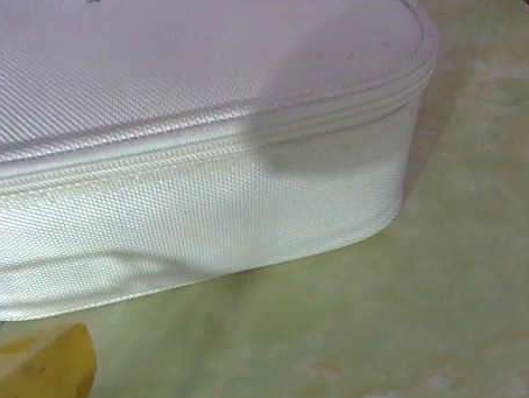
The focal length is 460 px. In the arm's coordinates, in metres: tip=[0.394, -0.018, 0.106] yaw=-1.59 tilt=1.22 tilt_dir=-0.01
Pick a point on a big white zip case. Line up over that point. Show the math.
Big white zip case: pixel (167, 93)
Spot straight below the gripper: below the picture
Gap right in the picture ≈ -0.049 m
Gap up in the picture ≈ 0.083 m
Picture right, in the arm's axes = (cos(yaw), sin(yaw)) = (cos(-1.59), sin(-1.59)) = (-0.019, -1.000)
Picture up, in the arm's axes = (-sin(yaw), cos(yaw)) = (1.000, -0.019)
Move = gap right × picture right + gap up × picture up = -0.049 × (-0.019, -1.000) + 0.083 × (1.000, -0.019) = (0.084, 0.047) m
Target = tip + move = (0.394, -0.018) + (0.084, 0.047) = (0.478, 0.029) m
Length of the move = √(0.084² + 0.047²) = 0.096 m
Lined up to begin with (within 0.02 m)? 0.096 ≥ 0.02, so no
